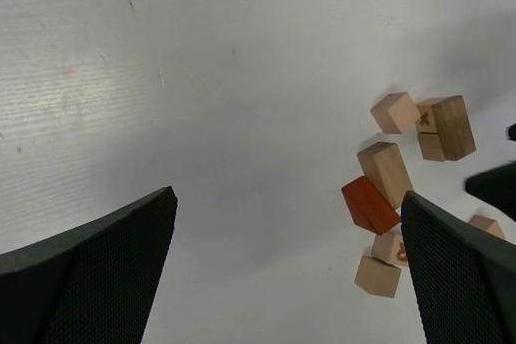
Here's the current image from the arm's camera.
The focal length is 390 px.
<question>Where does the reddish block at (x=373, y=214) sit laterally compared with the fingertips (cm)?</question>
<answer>7.2 centimeters right</answer>
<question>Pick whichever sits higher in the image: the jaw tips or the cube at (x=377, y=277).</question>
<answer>the jaw tips</answer>
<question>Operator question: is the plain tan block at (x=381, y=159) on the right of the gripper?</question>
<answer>yes</answer>
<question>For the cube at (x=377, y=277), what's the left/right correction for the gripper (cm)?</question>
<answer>7.9 centimeters right</answer>
